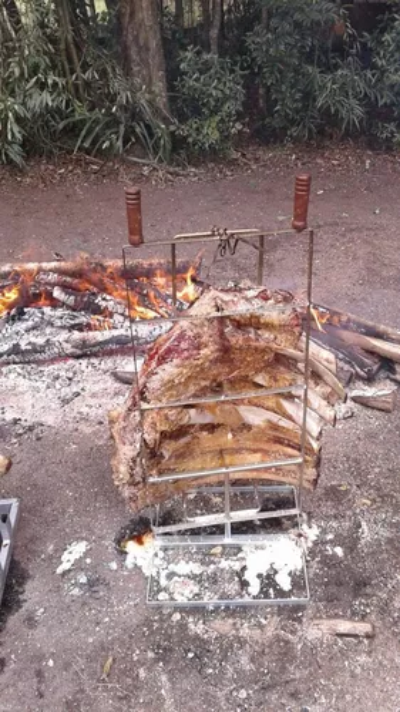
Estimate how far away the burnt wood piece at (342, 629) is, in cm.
281.4
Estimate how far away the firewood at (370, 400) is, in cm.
413.3
